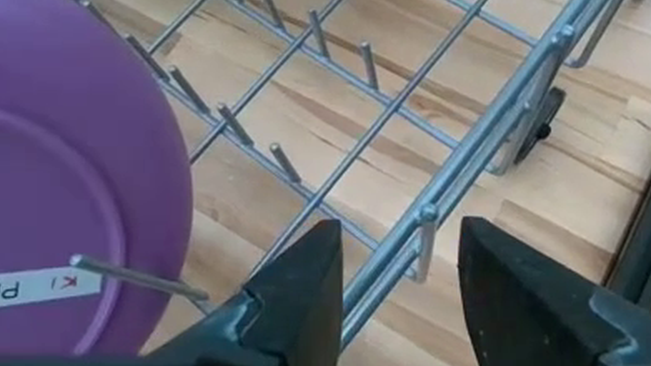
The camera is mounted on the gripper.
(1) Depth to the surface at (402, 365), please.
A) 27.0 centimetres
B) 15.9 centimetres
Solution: A) 27.0 centimetres
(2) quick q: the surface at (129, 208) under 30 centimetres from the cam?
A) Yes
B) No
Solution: A) Yes
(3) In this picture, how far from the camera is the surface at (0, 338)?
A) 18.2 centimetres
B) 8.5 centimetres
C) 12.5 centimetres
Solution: A) 18.2 centimetres
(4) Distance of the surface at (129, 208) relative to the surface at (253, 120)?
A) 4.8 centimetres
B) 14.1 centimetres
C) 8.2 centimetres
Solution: B) 14.1 centimetres
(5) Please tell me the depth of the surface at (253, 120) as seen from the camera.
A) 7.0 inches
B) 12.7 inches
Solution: B) 12.7 inches
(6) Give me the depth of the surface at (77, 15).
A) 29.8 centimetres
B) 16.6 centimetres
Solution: B) 16.6 centimetres
